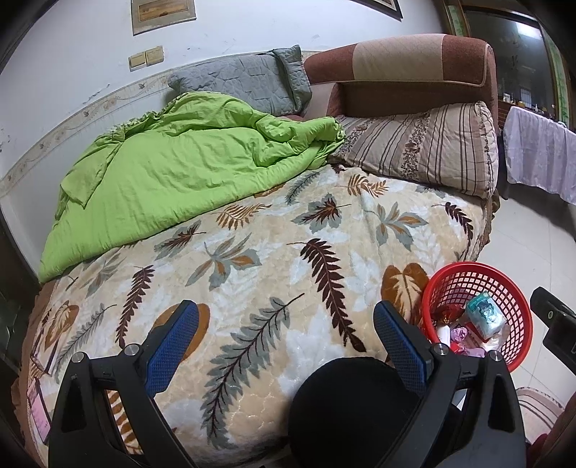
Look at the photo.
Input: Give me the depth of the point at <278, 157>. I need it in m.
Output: Somewhere near 0.751 metres.
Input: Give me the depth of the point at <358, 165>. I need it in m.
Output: Somewhere near 0.695 metres.
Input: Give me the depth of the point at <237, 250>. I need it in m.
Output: Somewhere near 0.448 metres.
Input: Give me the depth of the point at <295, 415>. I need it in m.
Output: Somewhere near 0.177 metres.
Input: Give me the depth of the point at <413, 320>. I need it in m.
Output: Somewhere near 0.268 metres.
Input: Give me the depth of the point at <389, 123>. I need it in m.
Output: Somewhere near 0.709 metres.
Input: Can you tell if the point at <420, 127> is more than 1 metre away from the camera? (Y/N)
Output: N
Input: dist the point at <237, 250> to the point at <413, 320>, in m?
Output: approx 0.350 metres
